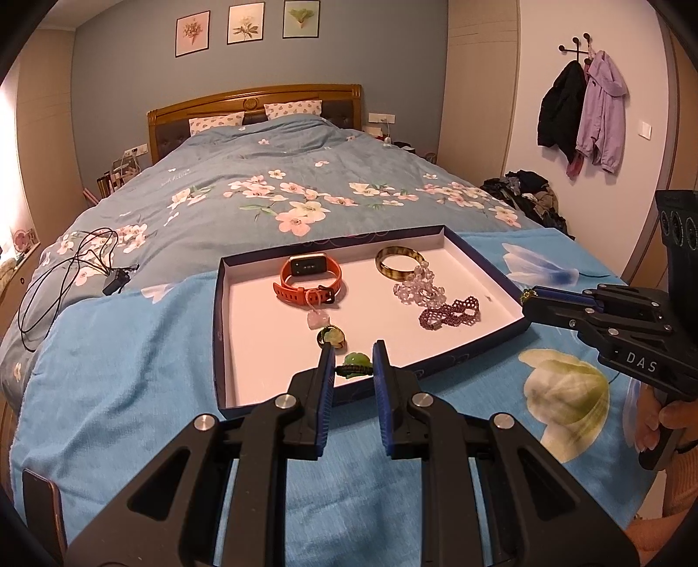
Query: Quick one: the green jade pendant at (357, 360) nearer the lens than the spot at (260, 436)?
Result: No.
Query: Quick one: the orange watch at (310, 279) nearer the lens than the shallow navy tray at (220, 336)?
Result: No.
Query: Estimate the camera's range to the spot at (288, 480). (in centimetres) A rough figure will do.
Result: Approx. 13 cm.
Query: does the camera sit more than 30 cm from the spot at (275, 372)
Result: No.
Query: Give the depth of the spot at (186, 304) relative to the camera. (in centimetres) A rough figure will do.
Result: Approx. 25 cm.
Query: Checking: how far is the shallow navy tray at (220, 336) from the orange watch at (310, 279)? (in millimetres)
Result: Approx. 125 mm.
